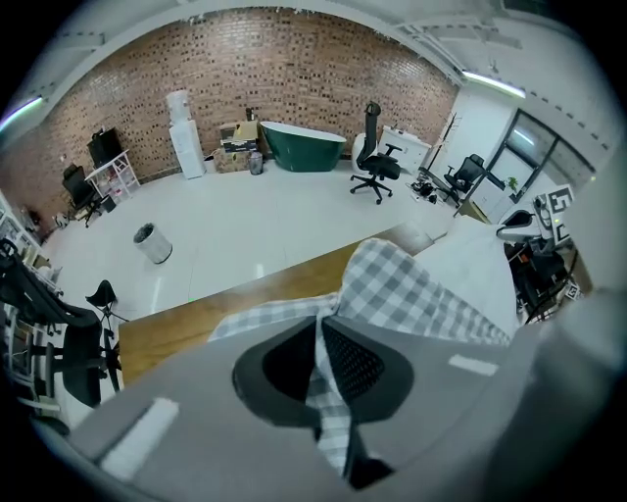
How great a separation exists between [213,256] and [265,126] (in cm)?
178.5

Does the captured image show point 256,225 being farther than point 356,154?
No

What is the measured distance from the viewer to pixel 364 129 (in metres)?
2.425

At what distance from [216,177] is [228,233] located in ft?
4.174

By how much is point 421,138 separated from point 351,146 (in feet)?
6.872

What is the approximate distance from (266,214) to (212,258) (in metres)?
0.703

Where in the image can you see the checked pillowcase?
(392, 285)

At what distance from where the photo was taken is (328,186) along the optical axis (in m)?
2.019

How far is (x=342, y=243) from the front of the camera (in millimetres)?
1399

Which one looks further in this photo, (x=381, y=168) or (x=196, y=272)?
(x=381, y=168)

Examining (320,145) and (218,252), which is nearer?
(218,252)

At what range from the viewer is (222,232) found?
4.281 ft

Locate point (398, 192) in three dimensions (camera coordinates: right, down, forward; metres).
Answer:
(1.383, -0.916, 2.289)

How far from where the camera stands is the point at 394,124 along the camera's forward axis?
245.3cm

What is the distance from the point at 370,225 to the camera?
162.6 centimetres

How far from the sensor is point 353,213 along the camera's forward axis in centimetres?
171.6

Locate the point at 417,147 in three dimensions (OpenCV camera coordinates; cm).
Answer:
(218.9, -215.2, 252.4)

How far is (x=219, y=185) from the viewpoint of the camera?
1769 millimetres
